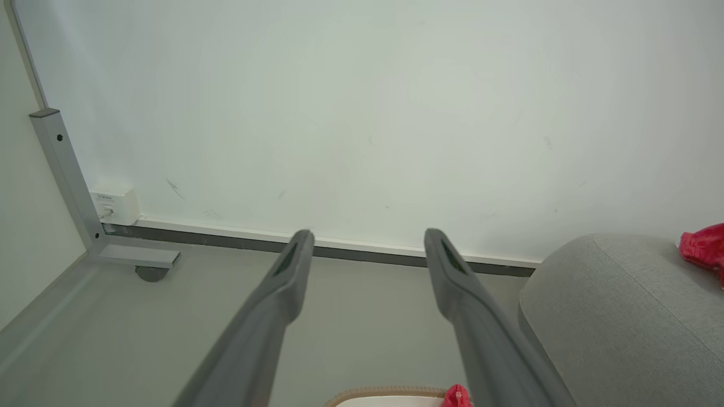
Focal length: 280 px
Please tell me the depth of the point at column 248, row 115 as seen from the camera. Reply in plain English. The camera is 24.0 in from the point at column 248, row 115.
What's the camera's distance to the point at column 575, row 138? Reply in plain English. It's roughly 26.2 in from the lens.
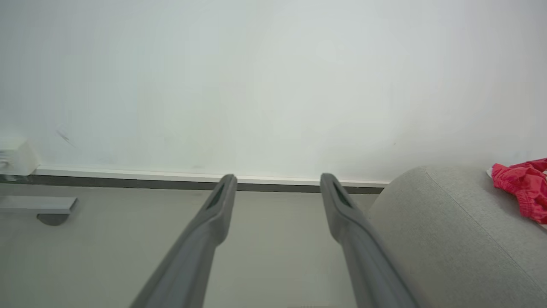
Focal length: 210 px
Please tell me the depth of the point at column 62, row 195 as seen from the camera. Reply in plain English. The camera is 23.7 in from the point at column 62, row 195.
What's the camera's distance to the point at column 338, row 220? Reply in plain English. It's roughly 3.3 in from the lens.
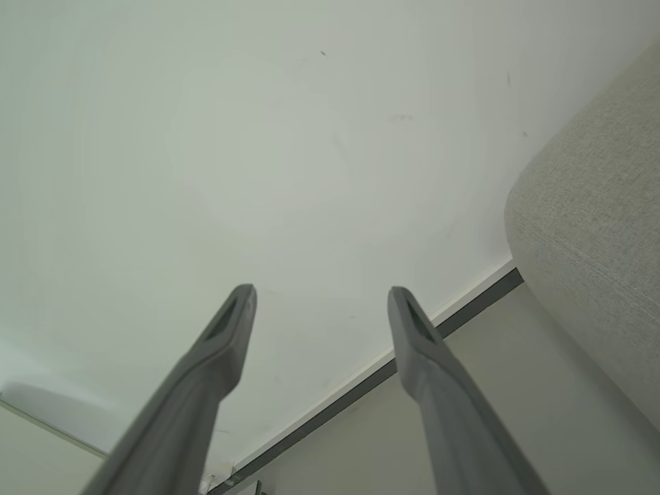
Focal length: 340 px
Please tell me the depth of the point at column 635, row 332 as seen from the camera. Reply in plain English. The camera is 8.7 in from the point at column 635, row 332.
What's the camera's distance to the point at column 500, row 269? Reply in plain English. It's roughly 27.7 in from the lens.
